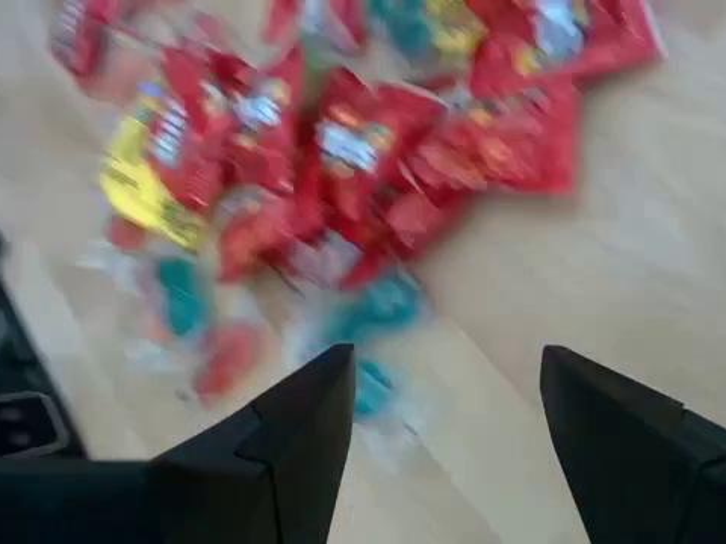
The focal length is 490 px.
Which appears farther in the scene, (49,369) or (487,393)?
(49,369)

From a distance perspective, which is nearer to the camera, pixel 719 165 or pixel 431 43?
pixel 719 165

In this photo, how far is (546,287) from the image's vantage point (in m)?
0.19

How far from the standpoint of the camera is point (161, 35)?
0.31m

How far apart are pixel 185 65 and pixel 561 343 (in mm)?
232

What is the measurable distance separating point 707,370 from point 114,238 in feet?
1.03

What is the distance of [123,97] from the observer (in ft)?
1.05

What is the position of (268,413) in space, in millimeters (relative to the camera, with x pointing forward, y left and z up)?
(72, 13, -20)

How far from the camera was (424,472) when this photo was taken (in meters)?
0.21

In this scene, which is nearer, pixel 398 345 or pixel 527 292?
pixel 527 292

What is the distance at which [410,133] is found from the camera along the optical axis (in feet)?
0.65

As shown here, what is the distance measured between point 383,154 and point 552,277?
85mm

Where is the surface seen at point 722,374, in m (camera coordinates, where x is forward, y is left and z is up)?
(0.155, -0.122, -0.035)

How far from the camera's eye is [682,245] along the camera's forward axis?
16.4cm

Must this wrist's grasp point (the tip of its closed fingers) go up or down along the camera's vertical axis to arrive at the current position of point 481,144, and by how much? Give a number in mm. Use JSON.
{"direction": "up", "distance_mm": 68}

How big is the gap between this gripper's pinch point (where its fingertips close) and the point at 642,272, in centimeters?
10.5

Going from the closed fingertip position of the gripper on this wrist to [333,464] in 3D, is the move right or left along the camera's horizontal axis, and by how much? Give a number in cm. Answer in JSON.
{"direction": "left", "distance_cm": 2.5}

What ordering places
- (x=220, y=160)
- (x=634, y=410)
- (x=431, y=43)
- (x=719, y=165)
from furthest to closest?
(x=220, y=160) → (x=431, y=43) → (x=719, y=165) → (x=634, y=410)

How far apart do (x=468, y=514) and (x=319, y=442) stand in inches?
5.86

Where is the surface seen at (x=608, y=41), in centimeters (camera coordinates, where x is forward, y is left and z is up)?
(17.2, -9.0, 8.5)

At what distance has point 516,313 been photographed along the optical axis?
0.630 ft

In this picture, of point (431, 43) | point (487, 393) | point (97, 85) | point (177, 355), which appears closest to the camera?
point (487, 393)

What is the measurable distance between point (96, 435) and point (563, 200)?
11.98 inches

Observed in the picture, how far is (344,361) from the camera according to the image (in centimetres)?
9.3

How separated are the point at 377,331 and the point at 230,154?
116 mm

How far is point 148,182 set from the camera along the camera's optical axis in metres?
0.28

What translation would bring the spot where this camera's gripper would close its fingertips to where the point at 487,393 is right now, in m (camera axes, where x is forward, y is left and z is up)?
(0.087, -0.031, -0.030)
